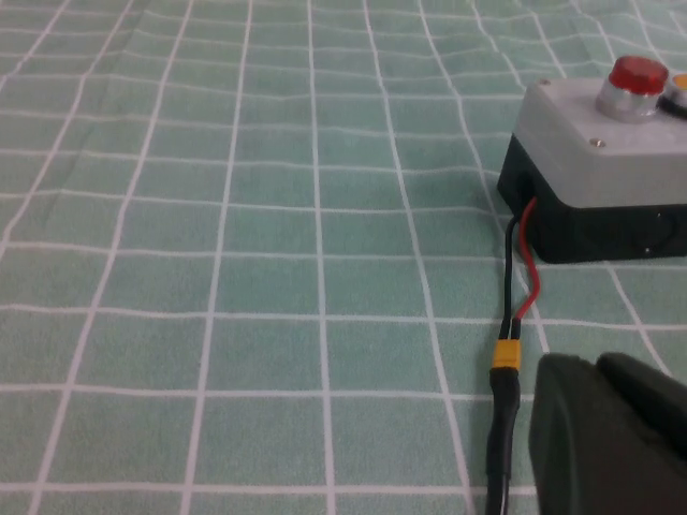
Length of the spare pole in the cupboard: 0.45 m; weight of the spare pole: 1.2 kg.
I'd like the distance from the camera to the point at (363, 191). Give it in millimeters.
354
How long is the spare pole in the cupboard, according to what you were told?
0.45 m
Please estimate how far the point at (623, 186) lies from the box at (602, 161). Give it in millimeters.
17
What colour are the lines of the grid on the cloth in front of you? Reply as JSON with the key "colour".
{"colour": "white"}
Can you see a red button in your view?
Yes, there is one.
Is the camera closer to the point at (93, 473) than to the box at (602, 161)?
Yep.
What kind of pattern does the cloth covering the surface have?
A grid of squares
